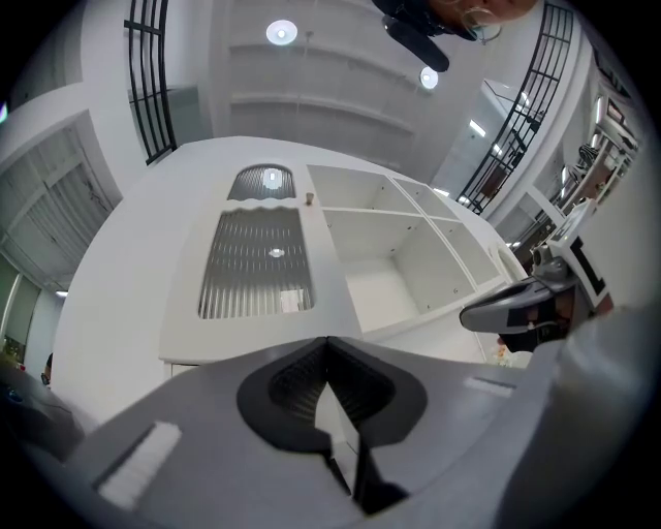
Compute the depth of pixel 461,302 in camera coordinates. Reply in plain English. Close to 0.300 meters.
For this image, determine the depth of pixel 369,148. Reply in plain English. It's 3.031 meters away.
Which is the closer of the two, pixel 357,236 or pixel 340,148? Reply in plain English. The nearer one is pixel 357,236.
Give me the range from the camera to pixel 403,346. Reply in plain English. That's 0.446 meters.
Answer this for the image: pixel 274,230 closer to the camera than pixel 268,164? yep
